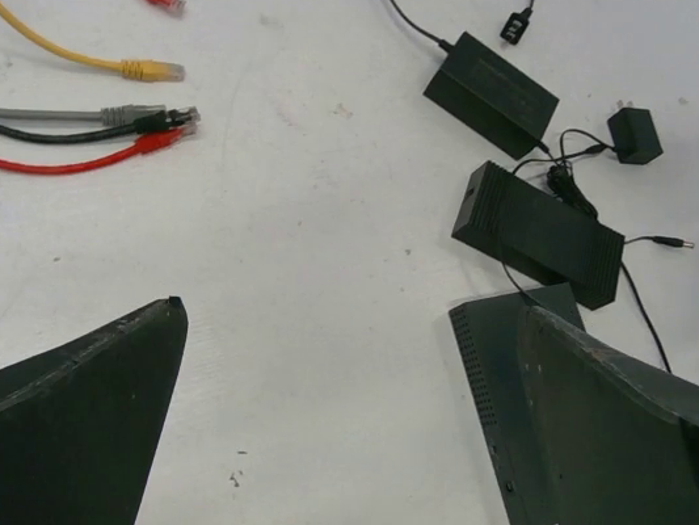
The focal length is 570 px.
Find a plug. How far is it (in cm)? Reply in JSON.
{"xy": [516, 25], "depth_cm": 54.2}
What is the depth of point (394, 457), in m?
0.38
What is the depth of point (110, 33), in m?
0.42
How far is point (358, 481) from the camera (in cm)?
36.6
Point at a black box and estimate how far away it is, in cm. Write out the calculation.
Pixel: (480, 88)
Edge pixels: (443, 62), (543, 132)
Span in pixels = √((543 − 443)² + (132 − 62)²) = 122 px
Actual span ≈ 10.2 cm
Depth = focal length × actual span / span in pixels = 570 × 10.2 / 122 = 47.7 cm
